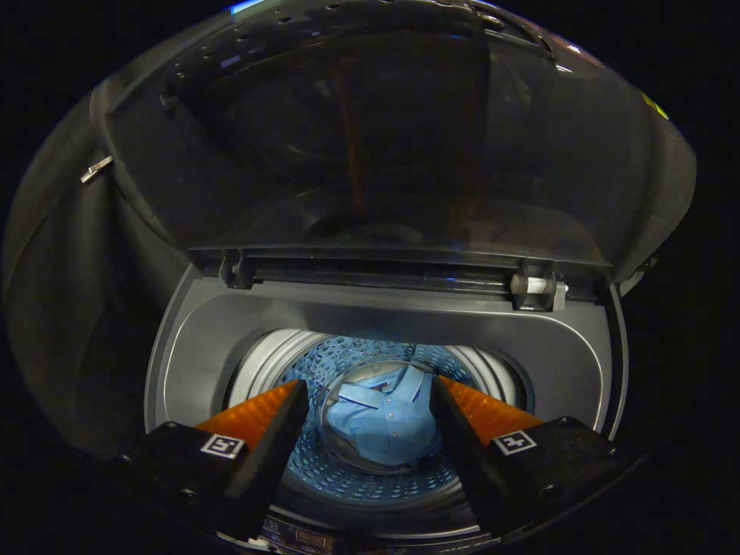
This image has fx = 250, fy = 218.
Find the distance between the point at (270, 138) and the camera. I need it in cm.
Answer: Around 10.2 centimetres.
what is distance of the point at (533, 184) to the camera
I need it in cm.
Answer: 10.0 centimetres or so.
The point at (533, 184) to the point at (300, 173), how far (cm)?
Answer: They're about 12.7 centimetres apart.
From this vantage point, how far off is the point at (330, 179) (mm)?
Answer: 124 millimetres.
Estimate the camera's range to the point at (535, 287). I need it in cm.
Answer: Roughly 14.3 centimetres.
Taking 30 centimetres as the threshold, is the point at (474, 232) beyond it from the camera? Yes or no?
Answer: no
